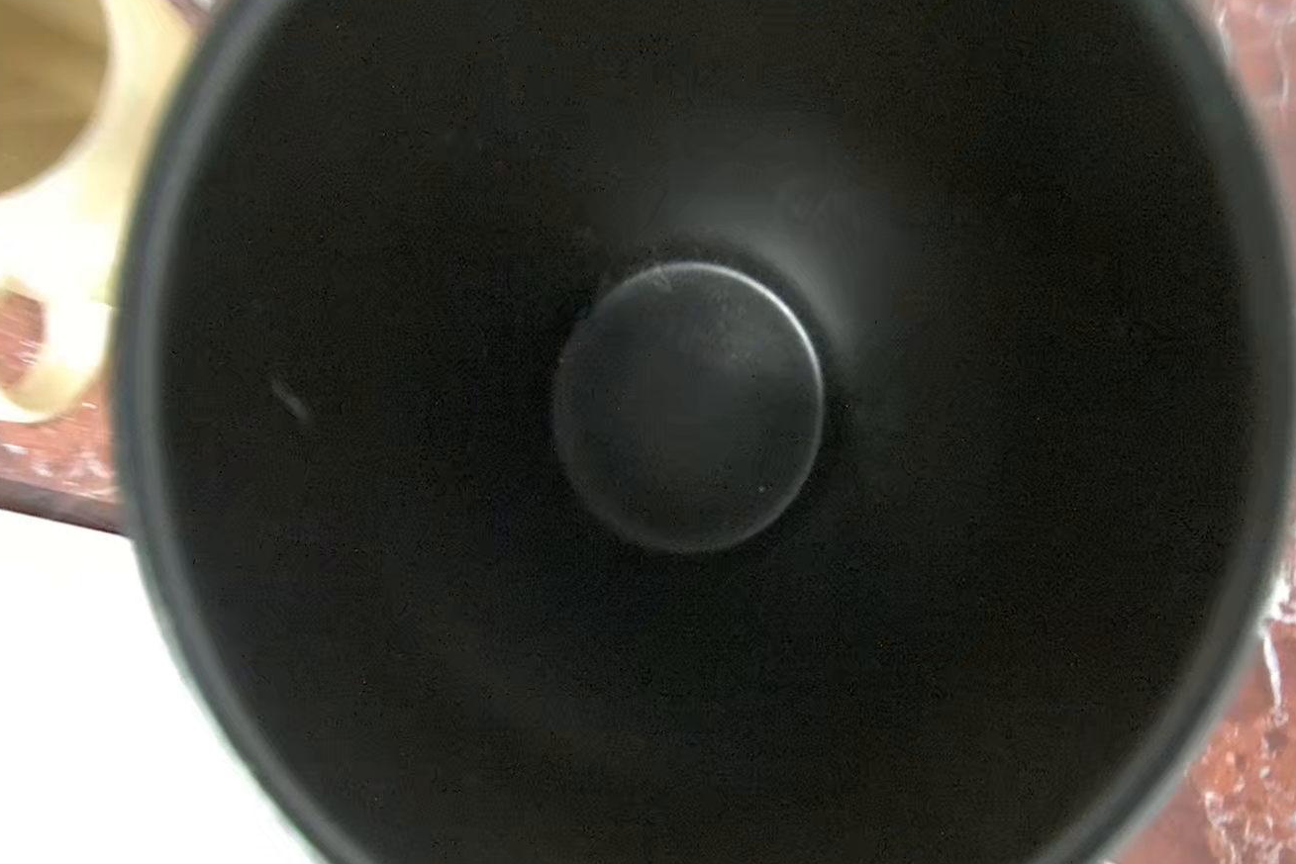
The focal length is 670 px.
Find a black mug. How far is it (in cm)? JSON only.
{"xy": [710, 363], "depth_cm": 14.2}
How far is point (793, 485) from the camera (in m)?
0.14
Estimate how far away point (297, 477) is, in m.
0.07
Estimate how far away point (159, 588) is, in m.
0.05
